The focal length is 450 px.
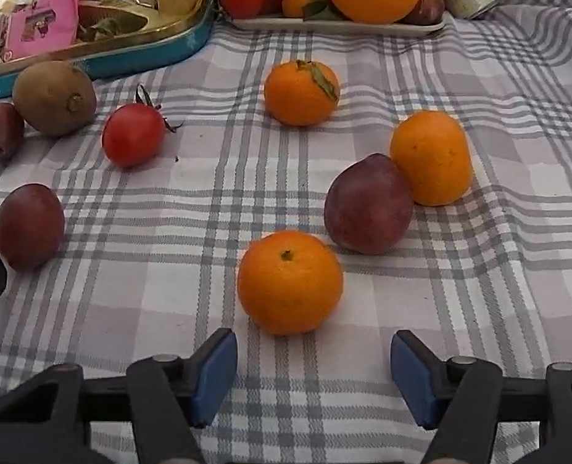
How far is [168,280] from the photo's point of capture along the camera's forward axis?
19.8 centimetres

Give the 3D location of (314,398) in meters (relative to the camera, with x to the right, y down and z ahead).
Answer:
(0.010, 0.060, 0.159)

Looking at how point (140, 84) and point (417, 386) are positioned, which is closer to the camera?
point (417, 386)

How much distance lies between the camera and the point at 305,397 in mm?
160

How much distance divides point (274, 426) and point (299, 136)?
0.162 metres

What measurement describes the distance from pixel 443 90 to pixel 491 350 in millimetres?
188

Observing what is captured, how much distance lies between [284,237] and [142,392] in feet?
0.324

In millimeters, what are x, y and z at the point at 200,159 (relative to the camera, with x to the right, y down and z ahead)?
(-48, -40, 250)

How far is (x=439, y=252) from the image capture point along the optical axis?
0.199 meters

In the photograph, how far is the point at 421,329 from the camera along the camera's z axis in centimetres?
17.6

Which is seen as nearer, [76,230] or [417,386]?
[417,386]

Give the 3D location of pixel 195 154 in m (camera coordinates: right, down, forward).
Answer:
(-0.051, -0.043, 0.252)

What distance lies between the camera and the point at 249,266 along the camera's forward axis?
0.556 ft

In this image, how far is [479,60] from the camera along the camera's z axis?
12.28 inches

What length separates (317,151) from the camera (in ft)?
0.814

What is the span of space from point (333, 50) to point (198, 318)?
0.741ft

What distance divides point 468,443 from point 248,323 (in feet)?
0.425

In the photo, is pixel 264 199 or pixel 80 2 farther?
pixel 80 2

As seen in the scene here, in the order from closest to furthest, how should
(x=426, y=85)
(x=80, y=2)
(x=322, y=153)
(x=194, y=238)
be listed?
1. (x=194, y=238)
2. (x=322, y=153)
3. (x=426, y=85)
4. (x=80, y=2)

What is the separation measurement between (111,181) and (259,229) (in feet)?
0.306

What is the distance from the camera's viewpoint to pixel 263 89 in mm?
284

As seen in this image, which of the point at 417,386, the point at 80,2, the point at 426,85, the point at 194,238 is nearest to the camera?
the point at 417,386

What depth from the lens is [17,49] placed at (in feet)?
1.014
